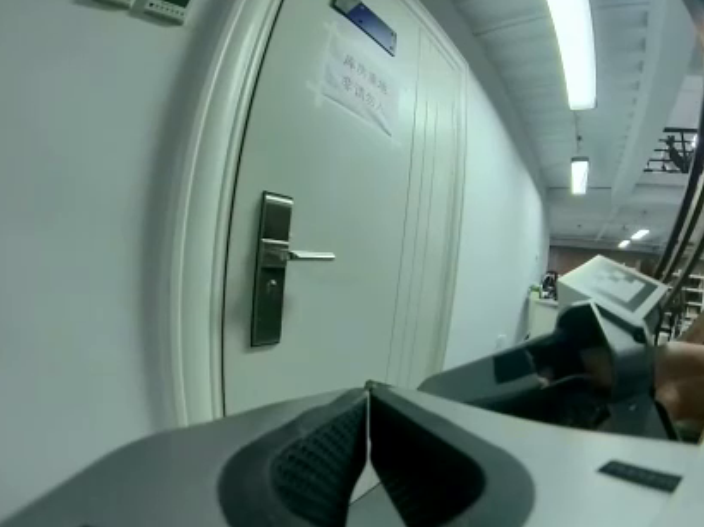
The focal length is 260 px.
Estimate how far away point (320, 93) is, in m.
0.567
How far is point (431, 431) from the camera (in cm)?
7.0
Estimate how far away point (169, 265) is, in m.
0.379
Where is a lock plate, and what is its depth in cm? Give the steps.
Pixel: (270, 270)
Endpoints: (263, 345), (277, 194)
Size in pixels = √((277 - 263)² + (345 - 194)²) = 152 px
Real size ≈ 32.5 cm
Distance from the camera = focal length × real size / size in pixels = 260 × 32.5 / 152 = 55.6 cm
